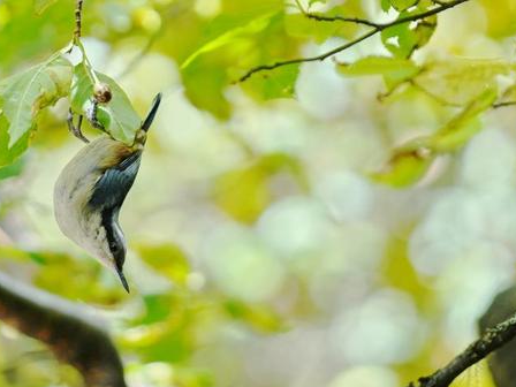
For the nuthatch, the width is 4.3 cm.
By my estimate, the nuthatch is 92.3 cm from the camera.
